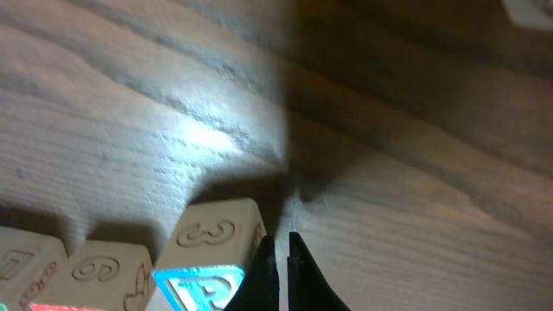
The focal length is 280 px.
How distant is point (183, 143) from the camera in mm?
97

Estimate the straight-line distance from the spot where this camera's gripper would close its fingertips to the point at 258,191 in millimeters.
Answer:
24

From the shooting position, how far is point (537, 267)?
0.371ft

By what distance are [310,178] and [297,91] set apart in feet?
0.11

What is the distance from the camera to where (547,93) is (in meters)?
0.08

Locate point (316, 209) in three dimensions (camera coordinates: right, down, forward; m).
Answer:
(0.016, 0.021, 0.107)

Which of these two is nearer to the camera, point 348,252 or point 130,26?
point 130,26

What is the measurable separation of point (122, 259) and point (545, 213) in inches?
6.48

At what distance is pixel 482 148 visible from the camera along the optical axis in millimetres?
89

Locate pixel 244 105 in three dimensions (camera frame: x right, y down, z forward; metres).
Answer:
(-0.009, -0.015, 0.088)

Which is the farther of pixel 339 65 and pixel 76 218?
pixel 76 218

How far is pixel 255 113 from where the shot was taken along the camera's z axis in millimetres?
89

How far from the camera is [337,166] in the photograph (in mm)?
97

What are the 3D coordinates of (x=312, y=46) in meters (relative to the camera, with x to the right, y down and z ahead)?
(0.011, -0.030, 0.078)

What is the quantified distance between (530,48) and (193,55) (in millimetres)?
91

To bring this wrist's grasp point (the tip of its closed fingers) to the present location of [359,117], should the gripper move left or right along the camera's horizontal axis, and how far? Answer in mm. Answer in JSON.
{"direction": "right", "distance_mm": 27}

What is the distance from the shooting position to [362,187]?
10.0cm

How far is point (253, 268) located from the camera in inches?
2.75

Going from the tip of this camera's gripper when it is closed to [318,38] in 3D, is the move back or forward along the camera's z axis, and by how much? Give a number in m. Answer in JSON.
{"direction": "back", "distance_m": 0.018}

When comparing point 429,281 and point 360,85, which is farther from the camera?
point 429,281

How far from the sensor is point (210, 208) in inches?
4.15

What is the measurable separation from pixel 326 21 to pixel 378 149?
4.3cm

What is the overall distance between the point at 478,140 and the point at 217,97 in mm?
83

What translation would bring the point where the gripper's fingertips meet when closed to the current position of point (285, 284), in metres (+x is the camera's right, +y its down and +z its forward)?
(0.006, 0.026, 0.036)

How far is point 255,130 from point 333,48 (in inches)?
1.35
